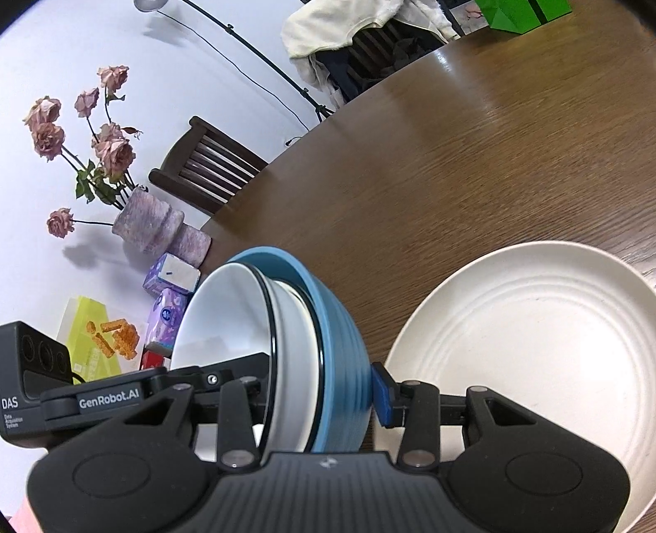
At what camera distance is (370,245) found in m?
0.336

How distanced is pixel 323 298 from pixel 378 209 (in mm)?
257

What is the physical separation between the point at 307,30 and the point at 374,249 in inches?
45.00

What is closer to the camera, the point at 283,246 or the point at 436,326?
the point at 436,326

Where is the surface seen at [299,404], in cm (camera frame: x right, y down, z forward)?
(-1.0, 4.7, 9.8)

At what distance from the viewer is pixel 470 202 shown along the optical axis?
0.271m

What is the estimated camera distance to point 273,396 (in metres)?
0.093

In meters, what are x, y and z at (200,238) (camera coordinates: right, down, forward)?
(-0.312, -0.074, 0.713)

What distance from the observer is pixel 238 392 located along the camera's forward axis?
86mm

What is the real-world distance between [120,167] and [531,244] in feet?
2.018

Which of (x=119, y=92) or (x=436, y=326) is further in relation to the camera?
(x=119, y=92)

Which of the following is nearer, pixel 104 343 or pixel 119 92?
pixel 104 343

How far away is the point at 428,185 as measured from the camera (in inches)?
12.61

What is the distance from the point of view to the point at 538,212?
21.5 centimetres

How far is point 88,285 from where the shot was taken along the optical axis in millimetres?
564

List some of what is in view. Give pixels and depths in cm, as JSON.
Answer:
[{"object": "white bowl", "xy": [225, 316], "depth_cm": 17.2}, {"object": "blue bowl", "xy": [341, 341], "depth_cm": 11.3}, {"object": "chair", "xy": [205, 167], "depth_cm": 101.8}, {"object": "cream plate", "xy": [532, 349], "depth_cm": 16.0}]

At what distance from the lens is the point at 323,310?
11.5 centimetres

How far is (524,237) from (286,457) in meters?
0.242
